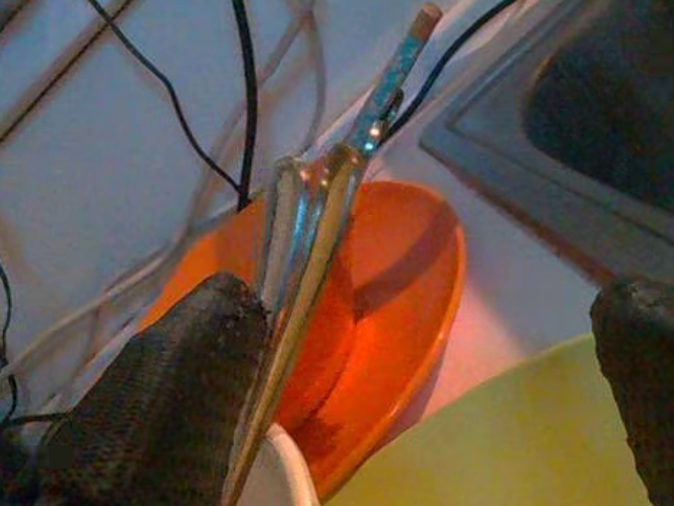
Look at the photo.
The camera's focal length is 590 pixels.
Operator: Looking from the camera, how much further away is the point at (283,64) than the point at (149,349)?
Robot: 34.5 cm.
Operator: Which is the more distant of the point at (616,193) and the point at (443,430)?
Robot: The point at (616,193).
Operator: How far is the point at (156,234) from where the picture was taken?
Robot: 45.5 cm.
